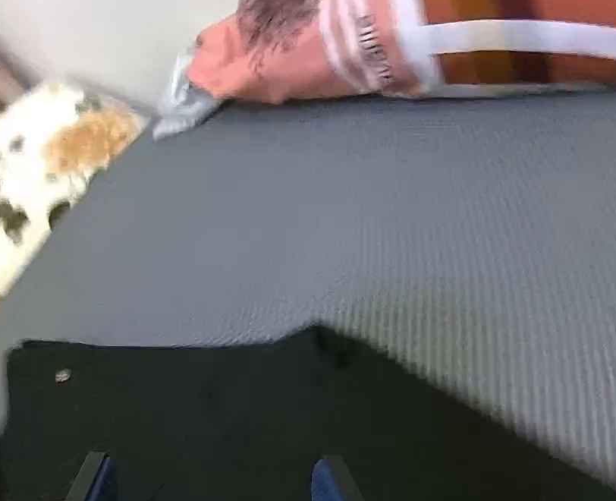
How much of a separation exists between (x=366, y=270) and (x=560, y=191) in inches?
5.27

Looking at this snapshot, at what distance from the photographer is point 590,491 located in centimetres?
13.7

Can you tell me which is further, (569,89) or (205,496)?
(569,89)

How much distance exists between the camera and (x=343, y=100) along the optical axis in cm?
46.0

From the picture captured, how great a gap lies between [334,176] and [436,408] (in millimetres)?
222

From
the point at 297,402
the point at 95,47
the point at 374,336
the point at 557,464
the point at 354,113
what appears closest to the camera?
the point at 557,464

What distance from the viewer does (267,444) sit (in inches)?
8.05

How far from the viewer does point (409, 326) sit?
0.797 ft

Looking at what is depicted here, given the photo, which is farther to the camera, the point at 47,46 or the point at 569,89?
the point at 47,46

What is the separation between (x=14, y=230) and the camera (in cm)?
66.1

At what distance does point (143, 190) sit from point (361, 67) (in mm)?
319

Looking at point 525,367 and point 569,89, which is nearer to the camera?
point 525,367

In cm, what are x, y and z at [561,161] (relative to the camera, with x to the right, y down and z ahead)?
(16.6, -6.4, 27.0)

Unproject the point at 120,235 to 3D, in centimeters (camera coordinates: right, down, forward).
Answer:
(-21.2, -2.2, 50.4)

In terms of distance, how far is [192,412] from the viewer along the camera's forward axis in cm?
24.0

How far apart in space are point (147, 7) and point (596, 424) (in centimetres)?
79.2

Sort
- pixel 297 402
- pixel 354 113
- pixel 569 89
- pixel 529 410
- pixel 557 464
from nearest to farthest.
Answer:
pixel 557 464 → pixel 529 410 → pixel 297 402 → pixel 569 89 → pixel 354 113

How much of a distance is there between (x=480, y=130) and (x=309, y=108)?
0.690ft

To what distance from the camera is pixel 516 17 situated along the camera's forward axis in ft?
0.905

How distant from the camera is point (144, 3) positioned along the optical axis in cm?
66.9

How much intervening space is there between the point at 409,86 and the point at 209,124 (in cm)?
31.9

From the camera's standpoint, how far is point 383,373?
0.695 ft

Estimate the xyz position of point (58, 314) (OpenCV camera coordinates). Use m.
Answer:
(-0.272, 0.064, 0.456)
